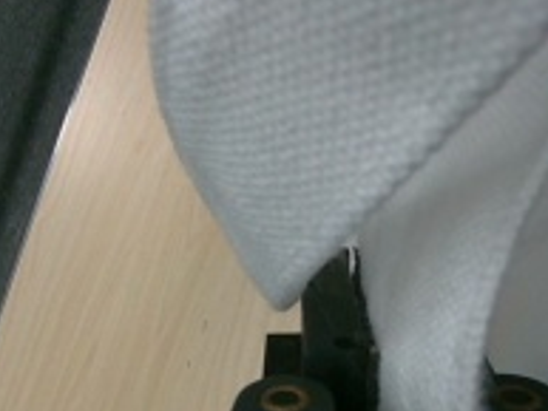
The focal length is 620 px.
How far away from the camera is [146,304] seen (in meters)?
0.508

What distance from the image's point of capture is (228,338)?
1.532ft

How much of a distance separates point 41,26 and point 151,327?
1.471 meters

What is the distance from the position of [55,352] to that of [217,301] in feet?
0.568

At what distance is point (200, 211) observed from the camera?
496 mm

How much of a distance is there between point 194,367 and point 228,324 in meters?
0.045

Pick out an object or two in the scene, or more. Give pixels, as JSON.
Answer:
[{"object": "white fabric", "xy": [418, 341]}]

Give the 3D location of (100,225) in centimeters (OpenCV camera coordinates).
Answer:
(-14.8, 1.8, 54.2)

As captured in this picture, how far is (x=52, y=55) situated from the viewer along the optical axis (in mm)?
1712

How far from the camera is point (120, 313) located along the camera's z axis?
1.700ft

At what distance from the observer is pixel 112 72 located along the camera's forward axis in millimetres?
562

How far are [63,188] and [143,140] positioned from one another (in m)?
0.095

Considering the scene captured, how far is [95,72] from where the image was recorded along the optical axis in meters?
0.571

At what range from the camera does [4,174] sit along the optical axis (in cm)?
173.8

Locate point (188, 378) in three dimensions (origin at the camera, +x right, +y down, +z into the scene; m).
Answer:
(-0.066, 0.136, 0.479)
